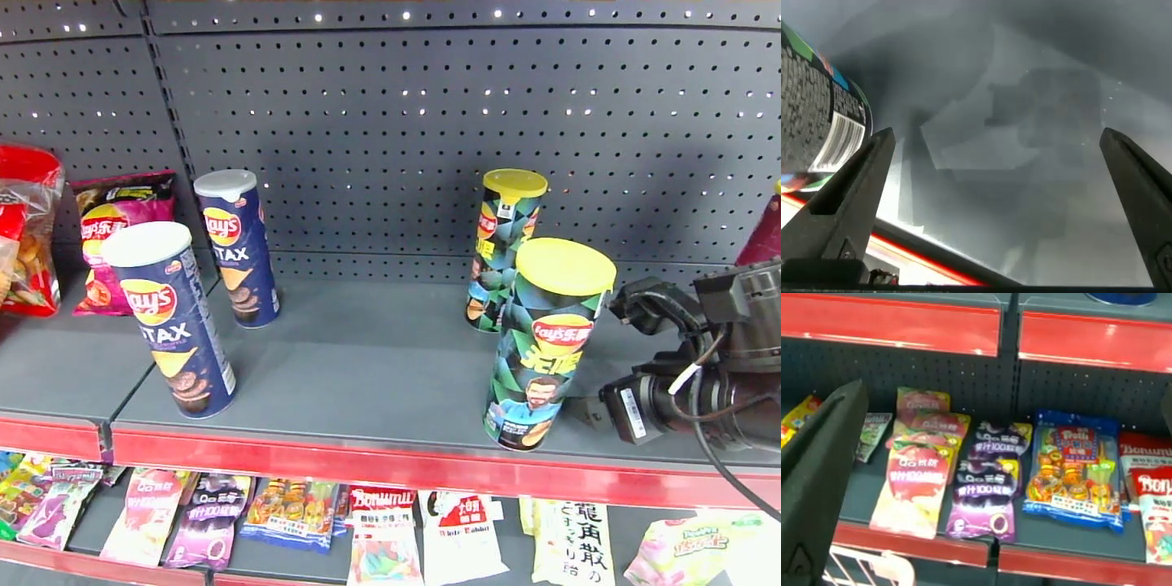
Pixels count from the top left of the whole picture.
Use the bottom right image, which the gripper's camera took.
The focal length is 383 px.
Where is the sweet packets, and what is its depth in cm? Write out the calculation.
Location: (990, 482)
Edge pixels: (956, 474), (1020, 484)
Span in the image = √((1020 - 956)² + (484 - 474)²) = 65 px
Real span ≈ 11.4 cm
Depth = focal length × real span / span in the image = 383 × 11.4 / 65 = 67.2 cm
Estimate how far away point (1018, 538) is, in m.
0.598
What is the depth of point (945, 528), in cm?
60.5
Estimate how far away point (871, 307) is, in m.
0.334
